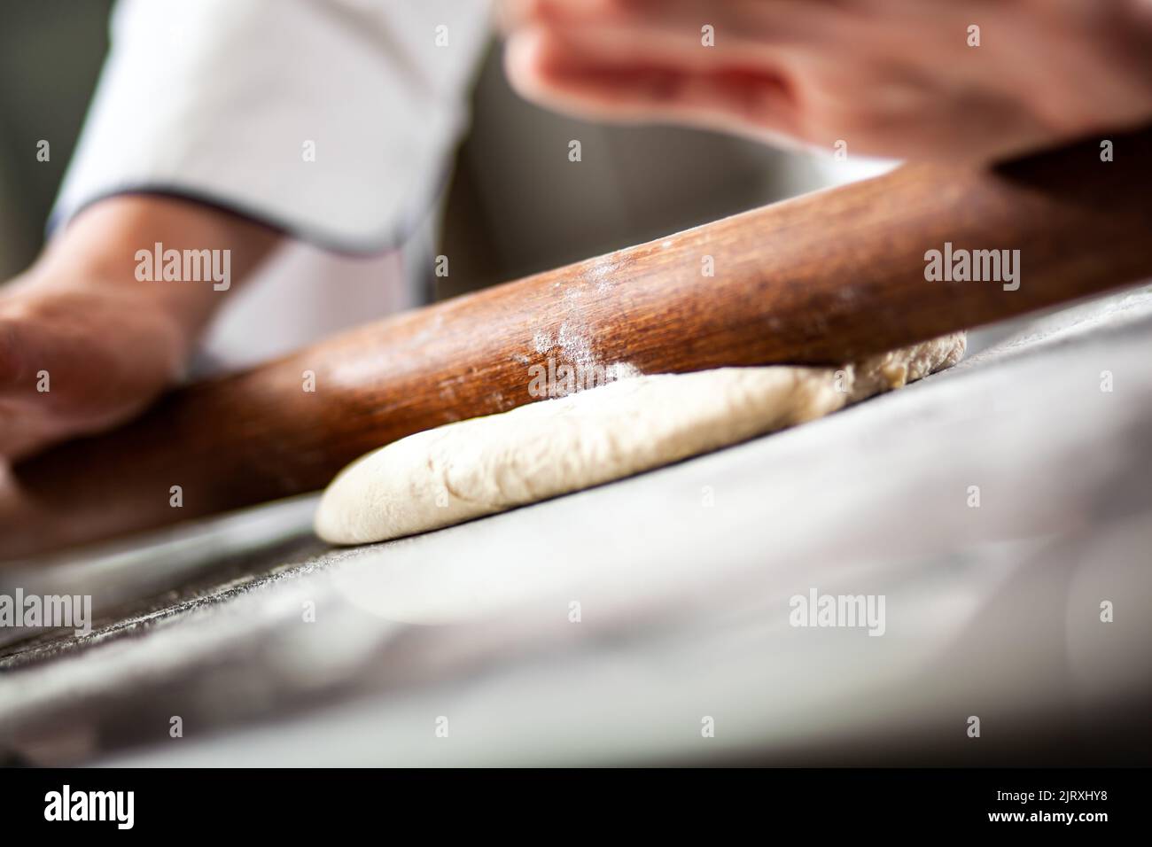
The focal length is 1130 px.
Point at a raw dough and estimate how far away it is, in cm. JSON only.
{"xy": [592, 439], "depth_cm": 33.6}
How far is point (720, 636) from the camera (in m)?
0.261
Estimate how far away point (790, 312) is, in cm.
32.3
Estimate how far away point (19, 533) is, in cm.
47.2
